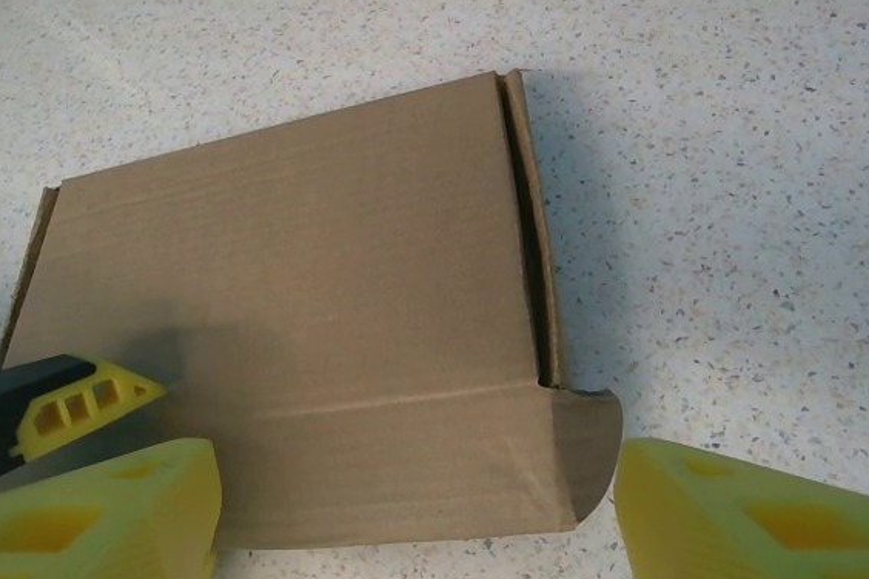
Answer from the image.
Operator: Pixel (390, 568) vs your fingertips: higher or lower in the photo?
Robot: lower
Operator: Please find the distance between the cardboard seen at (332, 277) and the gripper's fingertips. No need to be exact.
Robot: 7 in
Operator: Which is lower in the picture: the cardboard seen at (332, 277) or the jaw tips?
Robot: the jaw tips
